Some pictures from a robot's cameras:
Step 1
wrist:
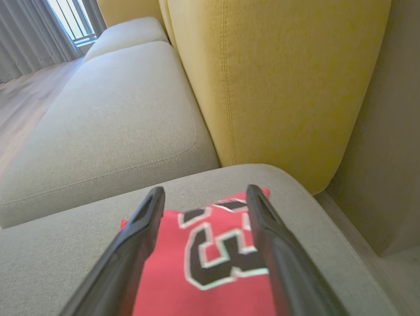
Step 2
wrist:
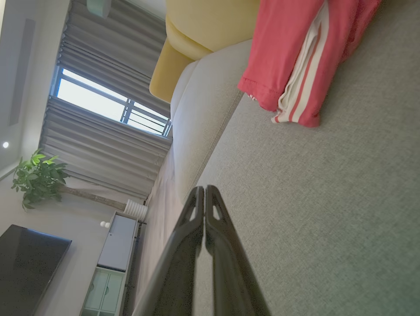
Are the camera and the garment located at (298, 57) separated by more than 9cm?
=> yes
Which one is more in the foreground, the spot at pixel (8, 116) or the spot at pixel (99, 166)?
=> the spot at pixel (8, 116)
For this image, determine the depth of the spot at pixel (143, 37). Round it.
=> 326cm
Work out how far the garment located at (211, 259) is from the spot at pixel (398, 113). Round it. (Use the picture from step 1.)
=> 43cm
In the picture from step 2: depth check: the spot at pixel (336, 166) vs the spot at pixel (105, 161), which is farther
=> the spot at pixel (105, 161)
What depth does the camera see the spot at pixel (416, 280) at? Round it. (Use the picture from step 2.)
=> 10cm
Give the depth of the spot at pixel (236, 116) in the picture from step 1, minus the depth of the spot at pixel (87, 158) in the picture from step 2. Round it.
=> -336cm
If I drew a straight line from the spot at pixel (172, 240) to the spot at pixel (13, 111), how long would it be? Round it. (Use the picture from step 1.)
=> 252cm
